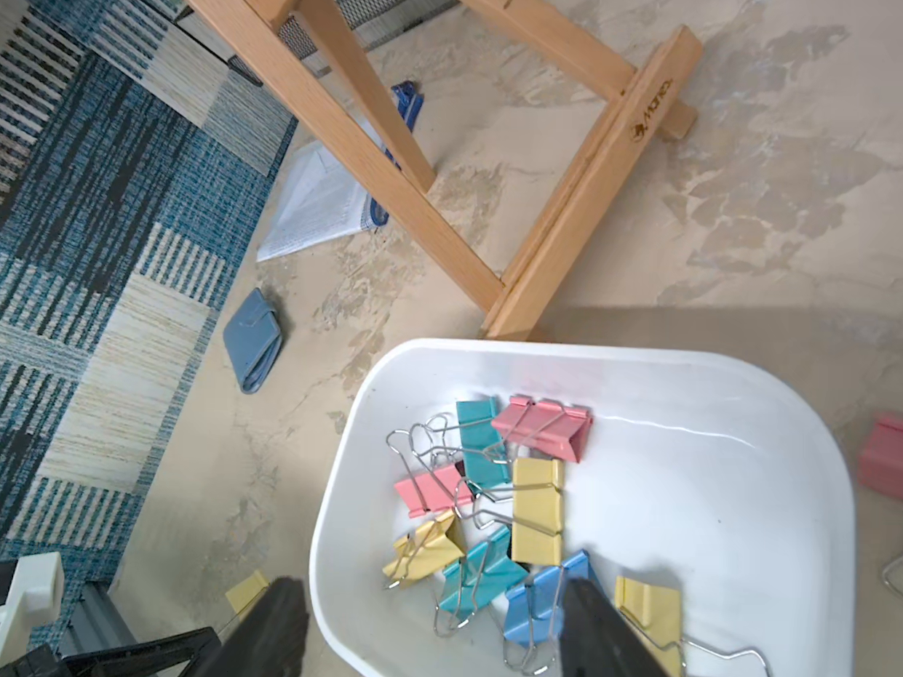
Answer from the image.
<question>From the gripper, is the pink clip at column 543, row 425 toward the left or right edge of the image?</question>
<answer>Right</answer>
<question>the spot where the pale yellow clip at column 432, row 546 is: what camera-relative move (left/right, up/down, forward/back) gets the pink clip at column 543, row 425 there? Give it in cm.</question>
<answer>Left by 6 cm, then down by 7 cm, then forward by 2 cm</answer>
